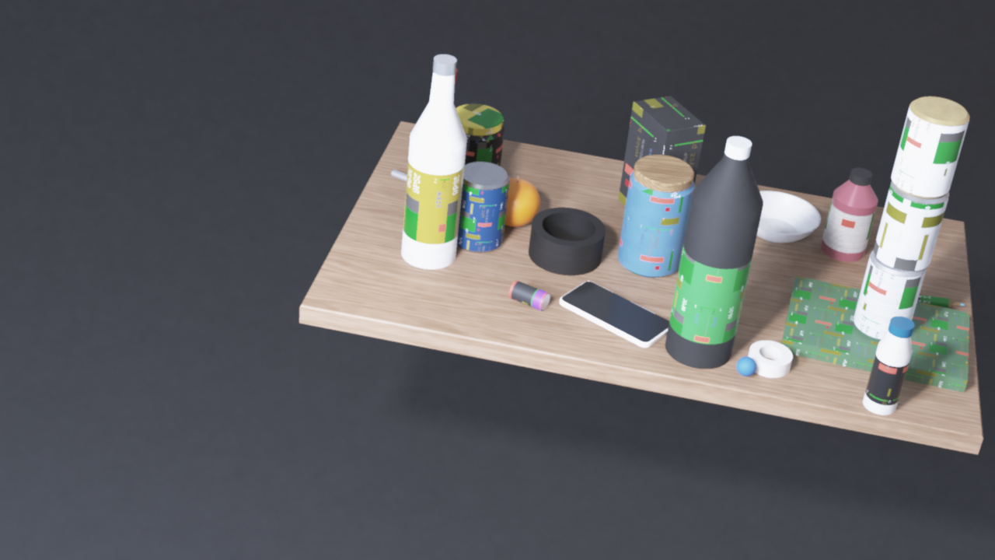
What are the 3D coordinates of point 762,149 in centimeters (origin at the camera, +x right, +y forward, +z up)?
(64.8, 402.2, 31.8)

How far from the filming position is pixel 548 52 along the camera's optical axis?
4367 millimetres

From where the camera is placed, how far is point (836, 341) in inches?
85.97

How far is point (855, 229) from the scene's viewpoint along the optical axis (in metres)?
2.37

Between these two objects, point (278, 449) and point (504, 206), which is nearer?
point (504, 206)

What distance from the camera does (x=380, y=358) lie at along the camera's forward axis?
315.6cm

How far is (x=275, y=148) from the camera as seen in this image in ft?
12.45

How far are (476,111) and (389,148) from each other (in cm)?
16.4

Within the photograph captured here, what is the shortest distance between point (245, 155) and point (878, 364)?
2.03 m

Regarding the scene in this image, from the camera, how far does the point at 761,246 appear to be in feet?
7.91

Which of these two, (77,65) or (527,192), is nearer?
(527,192)

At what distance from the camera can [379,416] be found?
9.863 ft

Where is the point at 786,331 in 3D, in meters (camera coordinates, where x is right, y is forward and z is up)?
(0.384, 2.192, -0.069)

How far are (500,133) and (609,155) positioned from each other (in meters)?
1.49

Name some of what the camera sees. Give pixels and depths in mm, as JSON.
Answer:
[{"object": "can", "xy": [909, 230], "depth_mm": 2099}]

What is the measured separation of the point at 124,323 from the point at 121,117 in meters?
0.84

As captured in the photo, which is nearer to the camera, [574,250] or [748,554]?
[574,250]

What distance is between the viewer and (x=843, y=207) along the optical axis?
92.72 inches
